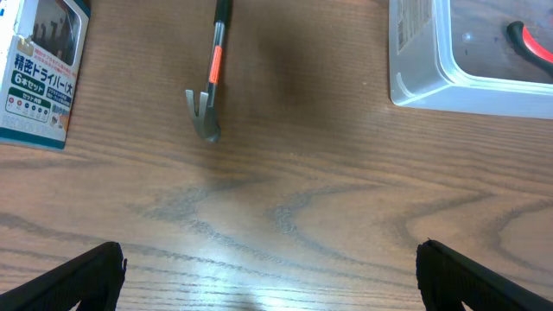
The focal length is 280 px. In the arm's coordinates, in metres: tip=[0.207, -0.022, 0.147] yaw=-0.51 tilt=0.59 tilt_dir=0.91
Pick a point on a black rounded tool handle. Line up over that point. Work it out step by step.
Black rounded tool handle: at (529, 48)
Going straight down, the gripper lands at: (258, 215)
Error right in the picture ≈ 0.273 m
Error up in the picture ≈ 0.170 m
Picture right, in the arm's axes = (cos(yaw), sin(yaw)) = (cos(-0.51), sin(-0.51)) = (0.873, -0.488)
Picture up, in the arm's axes = (-sin(yaw), cos(yaw)) = (0.488, 0.873)
Move = error right * picture right + error up * picture up = 0.273 * (0.873, -0.488) + 0.170 * (0.488, 0.873) = (0.321, 0.015) m
New position = tip + move = (0.207, -0.022) + (0.321, 0.015) = (0.528, -0.007) m
Length of the move = sqrt(0.321^2 + 0.015^2) = 0.321 m
Lined up already (within 0.02 m)? 0.321 >= 0.02, so no
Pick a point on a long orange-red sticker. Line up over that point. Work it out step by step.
Long orange-red sticker: at (216, 65)
Going straight down, the gripper lands at: (258, 215)
Error right in the picture ≈ -0.040 m
Error up in the picture ≈ 0.127 m
Picture right, in the arm's axes = (cos(yaw), sin(yaw)) = (cos(-0.51), sin(-0.51)) = (0.873, -0.488)
Picture up, in the arm's axes = (-sin(yaw), cos(yaw)) = (0.488, 0.873)
Move = error right * picture right + error up * picture up = -0.040 * (0.873, -0.488) + 0.127 * (0.488, 0.873) = (0.027, 0.130) m
New position = tip + move = (0.207, -0.022) + (0.027, 0.130) = (0.234, 0.108) m
Length of the move = sqrt(0.027^2 + 0.130^2) = 0.133 m
Lined up already (within 0.02 m)? 0.133 >= 0.02, so no
